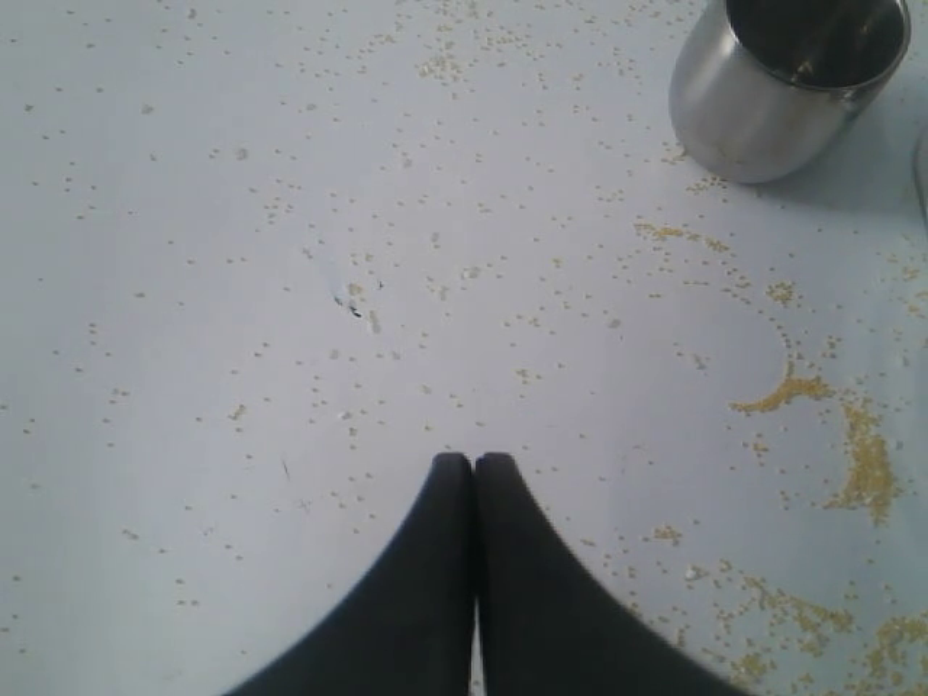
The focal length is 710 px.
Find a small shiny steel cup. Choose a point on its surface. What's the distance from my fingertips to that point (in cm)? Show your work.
Where the fingertips would meet: at (472, 506), depth ≈ 12.0 cm
Small shiny steel cup: at (775, 76), depth ≈ 24.9 cm
Forward = object depth - fingertip depth = 24.9 - 12.0 = 12.9 cm
Right of the fingertips ≈ 10.6 cm
Down from the fingertips ≈ -11.5 cm
Straight-line distance = √(forward² + right² + down²) = √(12.9² + 10.6² + (-11.5)²) = 20.3 cm
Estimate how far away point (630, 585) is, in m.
0.26
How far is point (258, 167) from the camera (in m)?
0.31
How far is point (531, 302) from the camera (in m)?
0.30
